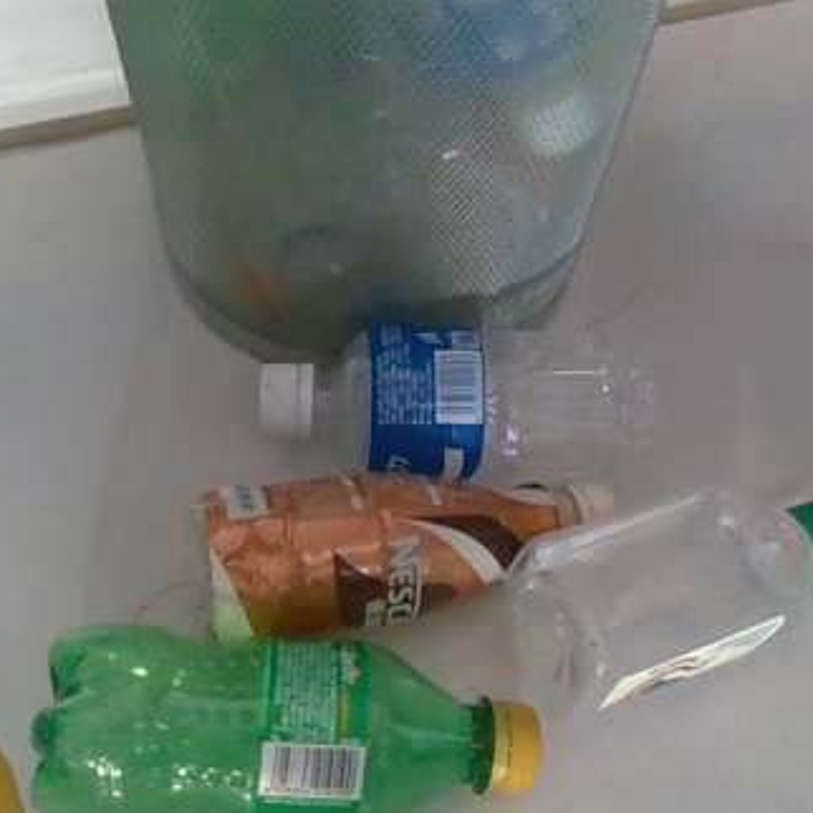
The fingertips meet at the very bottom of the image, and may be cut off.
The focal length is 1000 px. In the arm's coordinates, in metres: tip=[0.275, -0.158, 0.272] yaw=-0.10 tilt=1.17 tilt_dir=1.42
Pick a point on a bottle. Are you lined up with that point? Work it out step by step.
Bottle: pixel (258, 733)
Spot straight below the gripper: below the picture
Gap right in the picture ≈ -0.040 m
Gap up in the picture ≈ 0.089 m
Picture right, in the arm's axes = (cos(yaw), sin(yaw)) = (cos(-0.10), sin(-0.10)) = (0.995, -0.100)
Picture up, in the arm's axes = (-sin(yaw), cos(yaw)) = (0.100, 0.995)
Move = gap right × picture right + gap up × picture up = -0.040 × (0.995, -0.100) + 0.089 × (0.100, 0.995) = (-0.031, 0.093) m
New position = tip + move = (0.275, -0.158) + (-0.031, 0.093) = (0.244, -0.065) m
Distance to move = √((-0.031)² + 0.093²) = 0.098 m
Lined up (within 0.02 m)? 0.098 ≥ 0.02, so no
